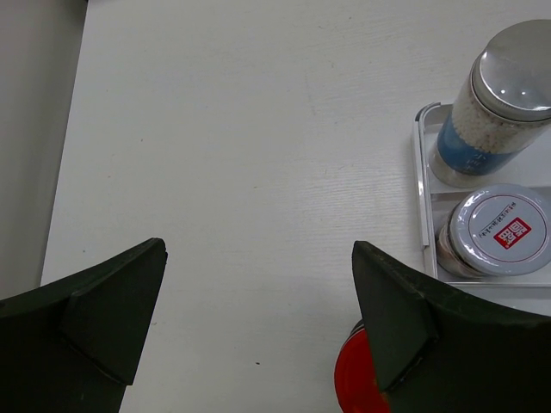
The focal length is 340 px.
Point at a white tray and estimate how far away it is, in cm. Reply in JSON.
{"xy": [527, 292], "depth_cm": 28.9}
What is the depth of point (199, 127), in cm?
43.3
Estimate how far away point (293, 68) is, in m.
0.41
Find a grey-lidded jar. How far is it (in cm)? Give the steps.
Position in the image: (494, 234)
Endpoints: (493, 185), (493, 275)
Span in the image = 275 - 185 = 90 px
Real span ~ 6.0 cm
Distance = focal length * real span / span in the image = 340 * 6.0 / 90 = 22.7 cm
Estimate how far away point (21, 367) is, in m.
0.07
